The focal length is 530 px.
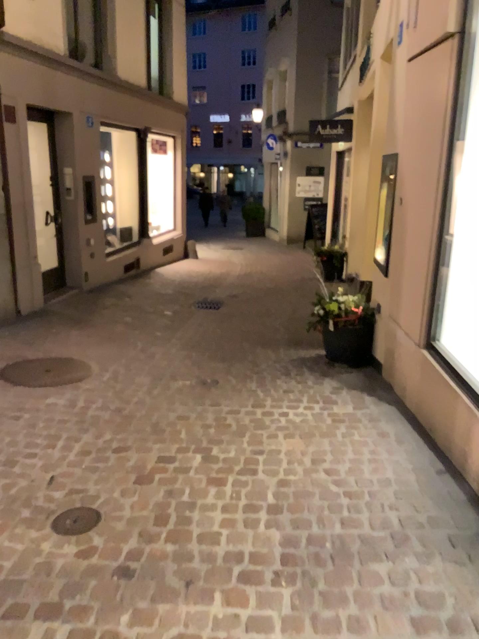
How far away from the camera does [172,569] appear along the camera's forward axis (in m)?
1.96

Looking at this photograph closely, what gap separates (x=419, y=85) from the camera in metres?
3.34

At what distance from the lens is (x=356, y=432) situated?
306 cm

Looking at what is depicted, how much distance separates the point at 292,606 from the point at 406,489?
89cm

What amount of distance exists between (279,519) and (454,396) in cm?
109

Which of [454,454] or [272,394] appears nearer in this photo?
[454,454]

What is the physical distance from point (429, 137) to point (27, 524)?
3.03 m

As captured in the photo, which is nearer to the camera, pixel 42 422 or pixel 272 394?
pixel 42 422

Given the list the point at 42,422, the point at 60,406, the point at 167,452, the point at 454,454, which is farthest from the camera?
the point at 60,406

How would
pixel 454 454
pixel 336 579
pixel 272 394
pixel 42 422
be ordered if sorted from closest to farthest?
pixel 336 579 → pixel 454 454 → pixel 42 422 → pixel 272 394

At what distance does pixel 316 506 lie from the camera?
2.31m

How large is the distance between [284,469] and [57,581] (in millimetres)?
1163

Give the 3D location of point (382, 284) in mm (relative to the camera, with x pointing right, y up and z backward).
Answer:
(1139, 222, -4254)

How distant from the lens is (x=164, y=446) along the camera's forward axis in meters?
2.93

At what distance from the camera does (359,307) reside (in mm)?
4309

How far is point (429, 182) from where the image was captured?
328cm

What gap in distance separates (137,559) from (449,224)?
7.44 feet

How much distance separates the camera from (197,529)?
2186 mm

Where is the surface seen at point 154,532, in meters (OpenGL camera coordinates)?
(-0.34, -0.89, -2.18)

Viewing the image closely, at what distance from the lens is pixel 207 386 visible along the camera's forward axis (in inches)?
153

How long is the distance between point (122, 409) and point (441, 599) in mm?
2231

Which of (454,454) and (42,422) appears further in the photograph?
(42,422)

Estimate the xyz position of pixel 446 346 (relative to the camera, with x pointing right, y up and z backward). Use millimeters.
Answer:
(1254, -208, -3223)
